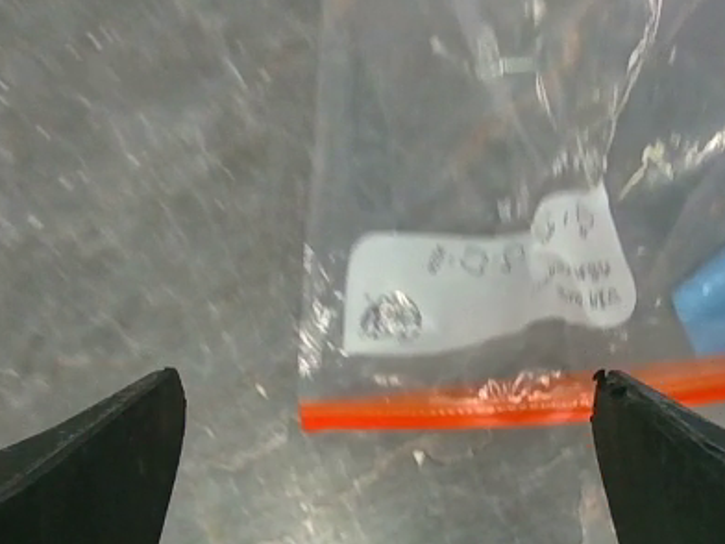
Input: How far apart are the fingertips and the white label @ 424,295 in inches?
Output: roughly 6.1 inches
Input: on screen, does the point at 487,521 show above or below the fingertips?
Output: below
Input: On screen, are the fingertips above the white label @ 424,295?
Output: no
